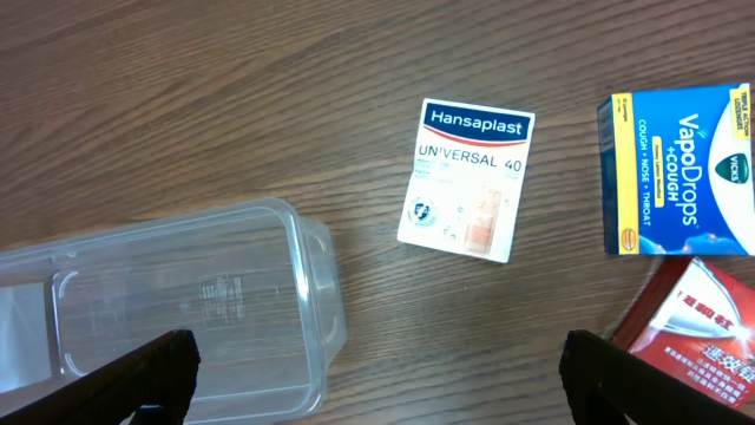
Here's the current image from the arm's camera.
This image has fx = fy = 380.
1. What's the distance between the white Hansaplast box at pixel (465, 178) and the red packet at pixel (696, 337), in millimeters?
approx 179 mm
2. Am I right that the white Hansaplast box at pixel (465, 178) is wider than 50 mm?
yes
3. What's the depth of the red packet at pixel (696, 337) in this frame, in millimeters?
I'd estimate 243 mm.
